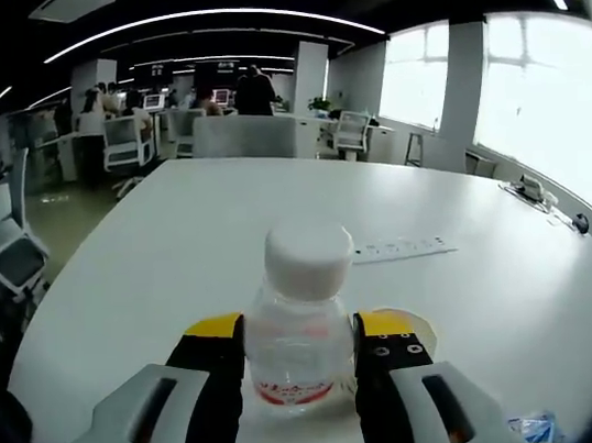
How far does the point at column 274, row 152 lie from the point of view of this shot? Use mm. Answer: That's 929 mm.
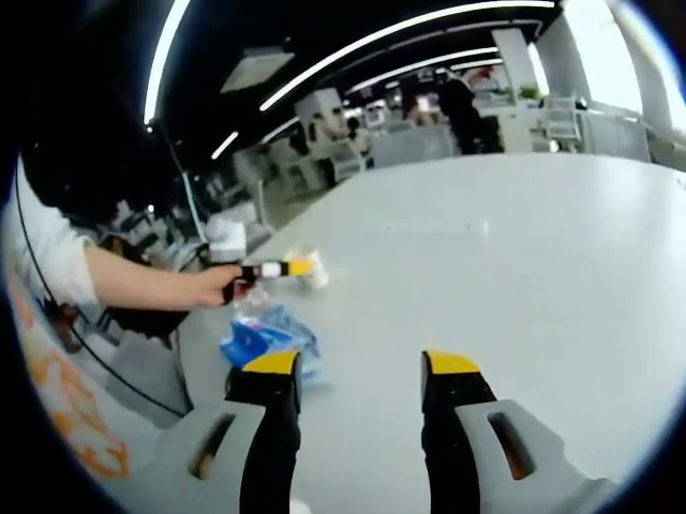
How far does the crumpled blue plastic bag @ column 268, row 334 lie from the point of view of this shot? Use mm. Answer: That's 312 mm.
